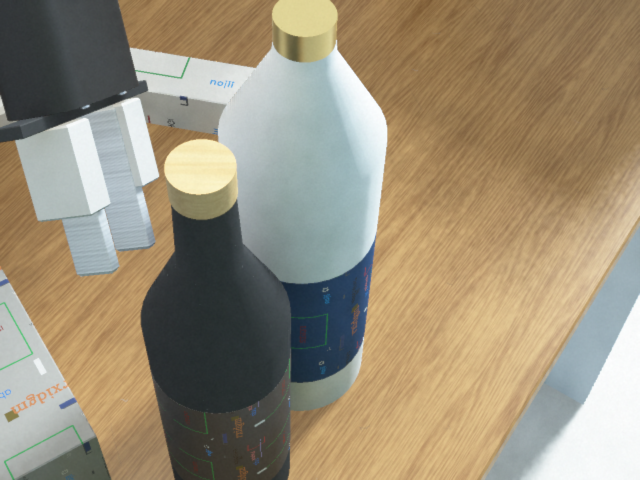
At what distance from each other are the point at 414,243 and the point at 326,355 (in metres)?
0.170

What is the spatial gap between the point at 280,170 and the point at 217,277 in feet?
0.222

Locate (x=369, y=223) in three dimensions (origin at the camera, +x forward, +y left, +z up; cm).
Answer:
(56.1, -2.7, 0.9)

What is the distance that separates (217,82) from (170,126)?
57 millimetres

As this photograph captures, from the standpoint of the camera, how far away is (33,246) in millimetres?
771

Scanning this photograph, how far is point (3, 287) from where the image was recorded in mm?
665

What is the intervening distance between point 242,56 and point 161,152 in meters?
0.127

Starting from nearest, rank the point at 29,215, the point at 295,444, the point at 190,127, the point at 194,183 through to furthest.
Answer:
the point at 194,183, the point at 295,444, the point at 29,215, the point at 190,127

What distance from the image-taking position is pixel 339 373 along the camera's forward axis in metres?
0.673

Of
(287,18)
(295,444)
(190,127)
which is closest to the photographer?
(287,18)

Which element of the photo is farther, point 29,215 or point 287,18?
point 29,215

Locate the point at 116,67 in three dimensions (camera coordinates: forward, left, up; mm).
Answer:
(491, 97, 82)

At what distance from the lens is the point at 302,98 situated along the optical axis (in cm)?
48.7

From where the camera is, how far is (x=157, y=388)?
1.784 feet

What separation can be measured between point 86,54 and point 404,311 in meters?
0.351

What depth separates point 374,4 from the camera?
3.086 feet

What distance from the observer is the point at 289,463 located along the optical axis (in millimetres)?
661

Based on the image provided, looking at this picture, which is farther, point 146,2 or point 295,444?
point 146,2

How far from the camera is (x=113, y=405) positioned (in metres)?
0.696

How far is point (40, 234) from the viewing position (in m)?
0.778

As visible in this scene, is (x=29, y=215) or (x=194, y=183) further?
(x=29, y=215)

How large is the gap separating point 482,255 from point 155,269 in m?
0.245

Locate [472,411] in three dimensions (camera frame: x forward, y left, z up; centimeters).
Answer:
(70.0, -10.4, -11.7)
